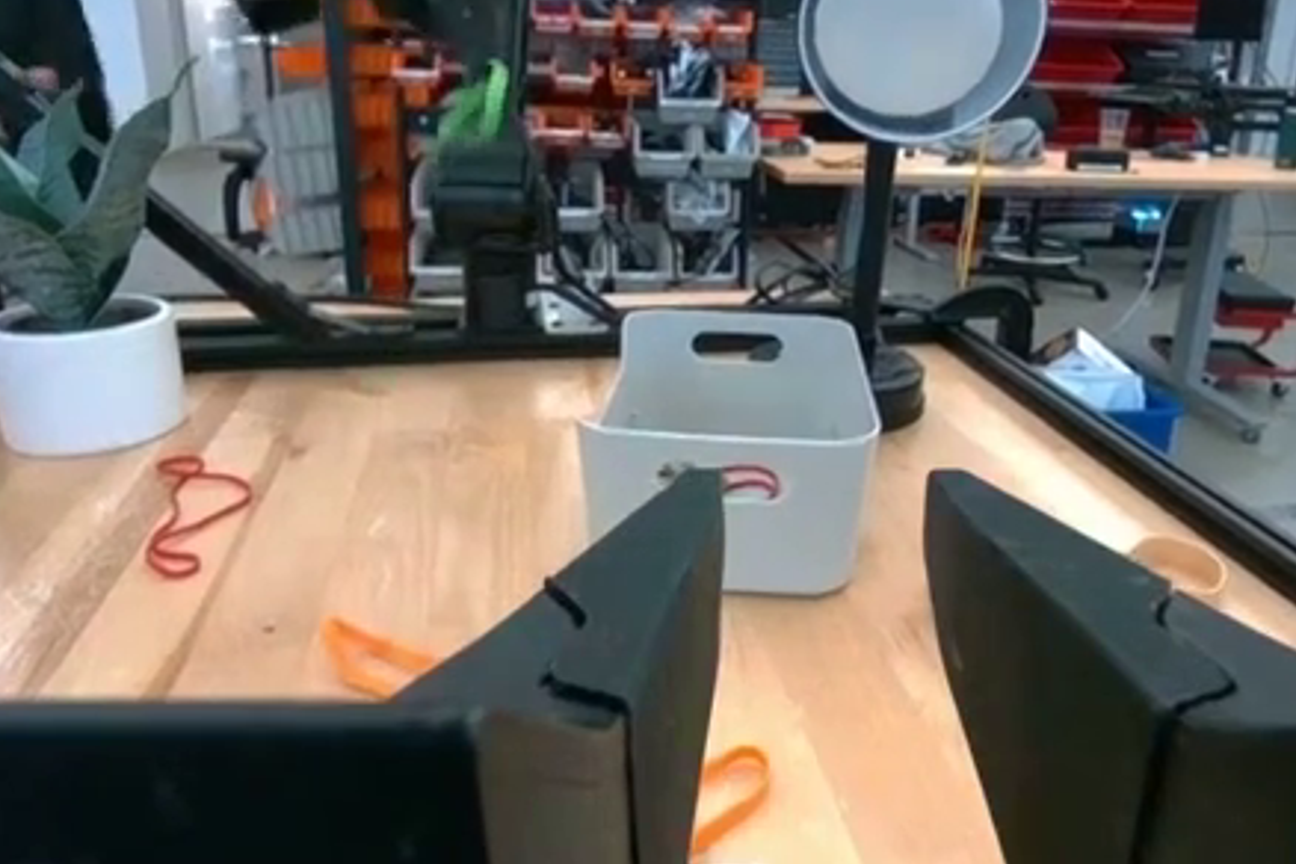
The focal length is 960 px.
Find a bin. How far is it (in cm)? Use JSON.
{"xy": [812, 412], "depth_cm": 59.9}
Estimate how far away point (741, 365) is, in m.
0.59
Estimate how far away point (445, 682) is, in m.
0.06
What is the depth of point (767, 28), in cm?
262.6
